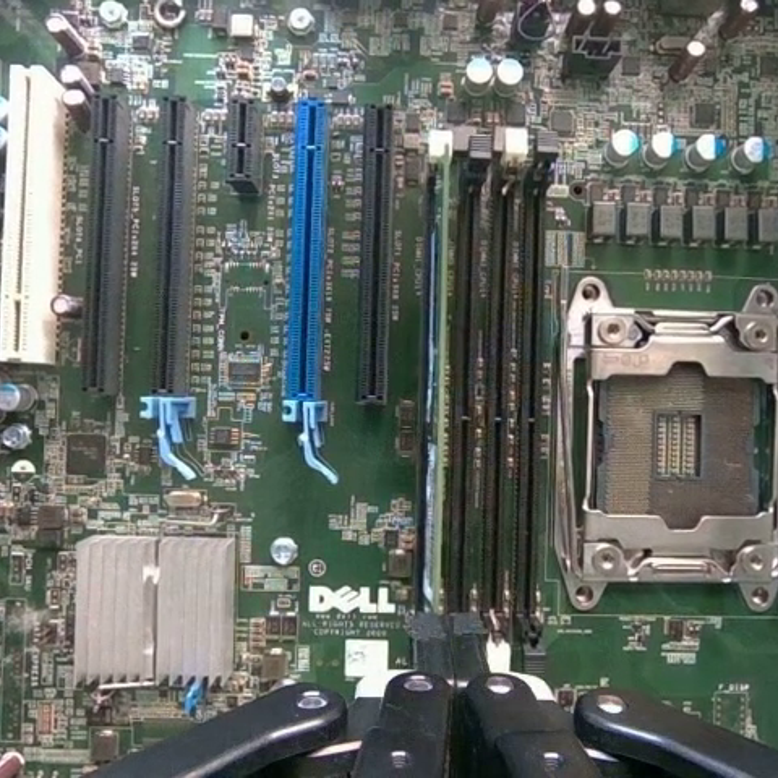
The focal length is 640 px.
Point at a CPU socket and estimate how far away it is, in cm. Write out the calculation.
Location: (683, 430)
Endpoints: (684, 312), (684, 582)
Apparent span = 582 − 312 = 270 px
True span ≈ 8.5 cm
Distance from the camera = focal length × true span / apparent span = 640 × 8.5 / 270 = 20.1 cm
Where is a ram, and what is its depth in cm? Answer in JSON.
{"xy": [431, 373], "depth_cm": 18.1}
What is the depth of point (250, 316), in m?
0.200
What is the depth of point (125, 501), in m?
0.197
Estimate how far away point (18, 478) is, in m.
0.196
